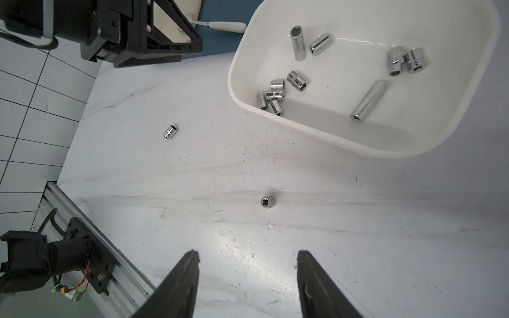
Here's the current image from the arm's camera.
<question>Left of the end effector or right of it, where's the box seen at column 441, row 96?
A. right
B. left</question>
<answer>A. right</answer>
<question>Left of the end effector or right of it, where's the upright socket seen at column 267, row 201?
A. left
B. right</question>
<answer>B. right</answer>
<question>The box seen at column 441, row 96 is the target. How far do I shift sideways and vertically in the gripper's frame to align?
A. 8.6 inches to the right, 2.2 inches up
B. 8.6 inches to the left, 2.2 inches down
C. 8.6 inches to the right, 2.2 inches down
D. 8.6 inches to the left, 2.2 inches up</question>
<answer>A. 8.6 inches to the right, 2.2 inches up</answer>
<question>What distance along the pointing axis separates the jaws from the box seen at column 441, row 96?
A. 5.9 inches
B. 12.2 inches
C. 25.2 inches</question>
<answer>A. 5.9 inches</answer>
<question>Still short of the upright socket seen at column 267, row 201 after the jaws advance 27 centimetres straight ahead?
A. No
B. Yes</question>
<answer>A. No</answer>
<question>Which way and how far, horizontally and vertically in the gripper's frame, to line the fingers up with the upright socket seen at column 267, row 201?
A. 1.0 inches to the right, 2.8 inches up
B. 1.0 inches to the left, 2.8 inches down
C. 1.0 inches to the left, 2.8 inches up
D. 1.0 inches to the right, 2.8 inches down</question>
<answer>D. 1.0 inches to the right, 2.8 inches down</answer>
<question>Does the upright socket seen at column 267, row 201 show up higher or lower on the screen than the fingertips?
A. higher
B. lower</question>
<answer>A. higher</answer>
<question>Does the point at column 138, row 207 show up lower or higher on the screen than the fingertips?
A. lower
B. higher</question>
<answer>B. higher</answer>
